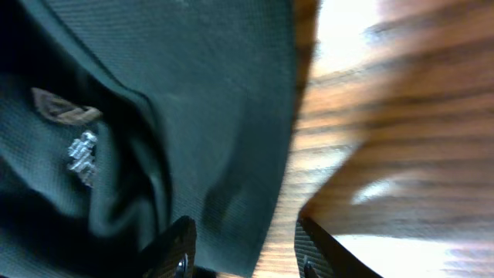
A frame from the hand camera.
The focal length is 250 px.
Question: Suppose a grasp at the current spot misses the small white logo @ (x=81, y=166). Seen from the camera, which side of the small white logo @ (x=81, y=166) did the empty grasp land on, right or left?
Answer: Right.

Question: Swinging the camera left or right: which one points it more at the small white logo @ (x=81, y=166)?
Answer: Left.

